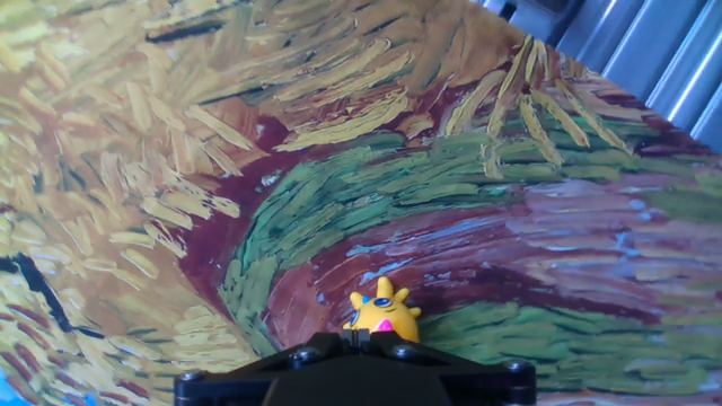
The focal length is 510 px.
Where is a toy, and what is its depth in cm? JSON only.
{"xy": [381, 315], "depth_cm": 31.9}
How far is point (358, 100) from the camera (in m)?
0.38
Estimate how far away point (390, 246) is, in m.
0.38
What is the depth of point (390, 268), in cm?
38.4
